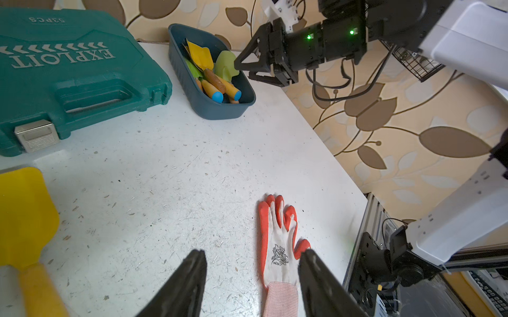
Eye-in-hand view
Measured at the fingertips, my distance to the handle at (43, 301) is 22.5 centimetres.
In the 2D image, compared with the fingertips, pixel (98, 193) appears higher.
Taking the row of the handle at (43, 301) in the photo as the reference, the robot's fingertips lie above it.
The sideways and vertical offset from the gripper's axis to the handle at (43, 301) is 19.9 centimetres to the left and 10.1 centimetres down.
